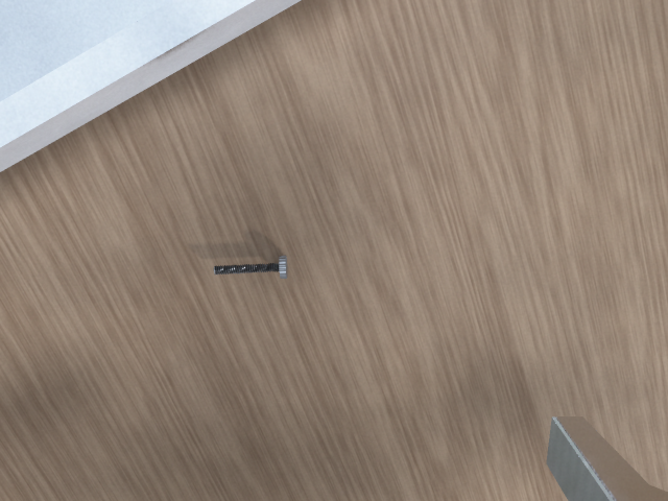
Let me know the depth of the bolt seen at (255, 268). -> 17.2 cm
Compute the depth of the spot at pixel (228, 113) in camera coordinates. -> 16.2 cm
Let me know the depth of the spot at pixel (102, 416). -> 19.2 cm
Between the spot at pixel (60, 473) and the spot at pixel (182, 181), which is at greater depth? -> The spot at pixel (60, 473)
Estimate the camera's range to the spot at pixel (146, 491). -> 20.3 cm
Give me the depth of the spot at pixel (114, 437). -> 19.5 cm
How far is the bolt seen at (255, 268) located from the spot at pixel (228, 113)? -> 4.7 cm
